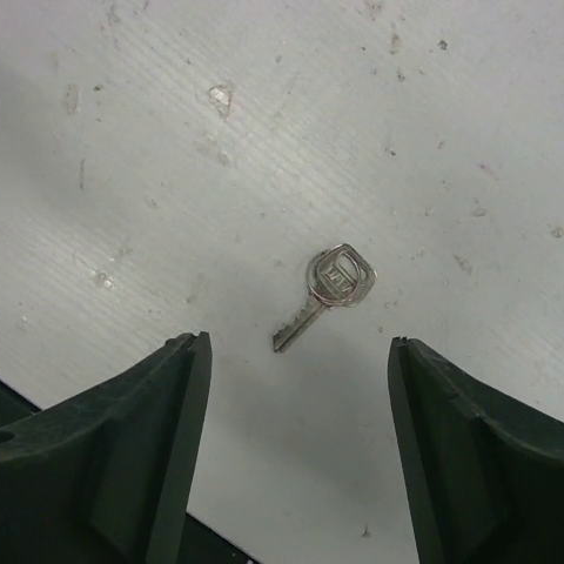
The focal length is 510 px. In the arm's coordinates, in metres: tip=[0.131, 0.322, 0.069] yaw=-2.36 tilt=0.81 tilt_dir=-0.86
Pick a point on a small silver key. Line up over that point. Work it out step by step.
Small silver key: pixel (341, 276)
Going straight down, the gripper lands at: (288, 314)
Offset right in the image ≈ 0.023 m
Offset up in the image ≈ 0.016 m
Image right, in the arm's axes = (cos(yaw), sin(yaw)) = (cos(-2.36), sin(-2.36)) = (-0.710, -0.704)
Image up, in the arm's axes = (-sin(yaw), cos(yaw)) = (0.704, -0.710)
Move = offset right × image right + offset up × image up = 0.023 × (-0.710, -0.704) + 0.016 × (0.704, -0.710) = (-0.005, -0.028) m
New position = tip + move = (0.131, 0.322) + (-0.005, -0.028) = (0.126, 0.294) m
Distance to move = √((-0.005)² + (-0.028)²) = 0.028 m
Lined up before the move (within 0.02 m)? 0.028 ≥ 0.02, so no
